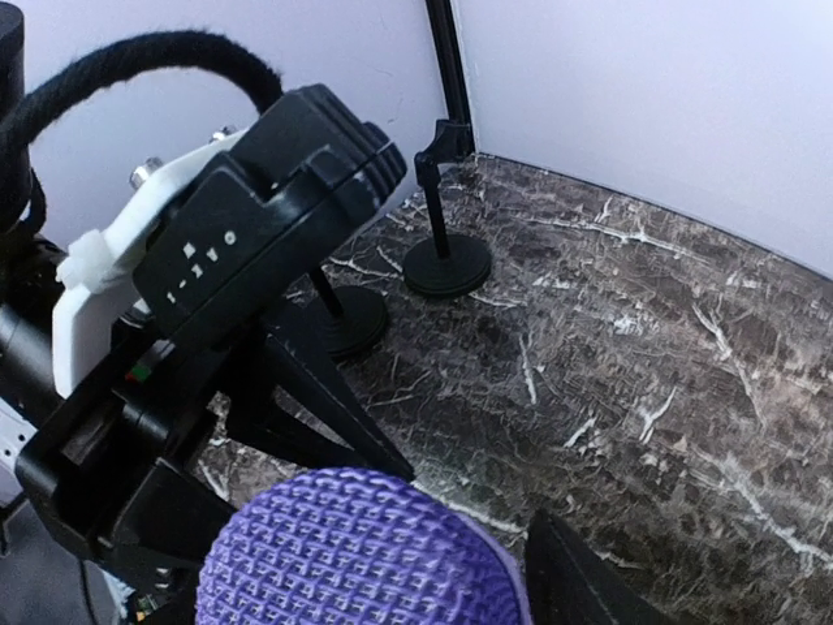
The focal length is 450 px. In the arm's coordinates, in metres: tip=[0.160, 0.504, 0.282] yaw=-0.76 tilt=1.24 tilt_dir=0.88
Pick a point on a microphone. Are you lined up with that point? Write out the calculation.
Microphone: at (336, 546)
Where the gripper would land if it went straight down: (405, 540)
Gap right in the image ~ -0.007 m
Gap up in the image ~ -0.009 m
Image right, in the arm's axes = (cos(yaw), sin(yaw)) = (cos(-0.76), sin(-0.76)) = (0.725, -0.689)
Image up, in the arm's axes = (-sin(yaw), cos(yaw)) = (0.689, 0.725)
Move = gap right * image right + gap up * image up = -0.007 * (0.725, -0.689) + (-0.009) * (0.689, 0.725) = (-0.011, -0.002) m
Target = tip + move = (0.160, 0.504) + (-0.011, -0.002) = (0.149, 0.502) m
Length of the move = sqrt((-0.011)**2 + (-0.002)**2) = 0.011 m
Lined up (within 0.02 m)? 0.011 < 0.02, so yes
